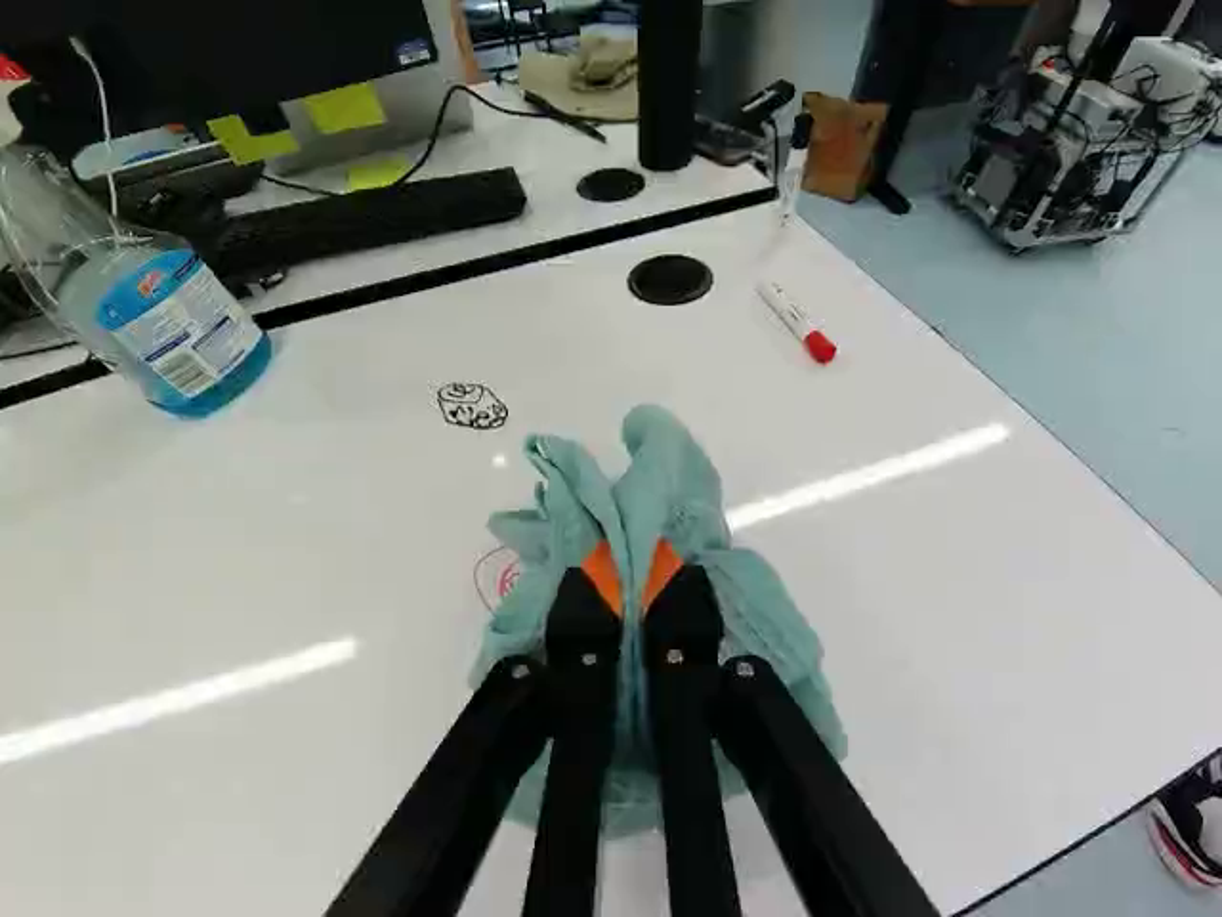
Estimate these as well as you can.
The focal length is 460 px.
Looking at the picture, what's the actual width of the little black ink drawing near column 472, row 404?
roughly 6.5 cm

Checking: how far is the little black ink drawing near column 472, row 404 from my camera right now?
roughly 39.8 cm

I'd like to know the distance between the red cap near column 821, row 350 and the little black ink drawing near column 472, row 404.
roughly 30.7 cm

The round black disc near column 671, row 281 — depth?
roughly 47.5 cm

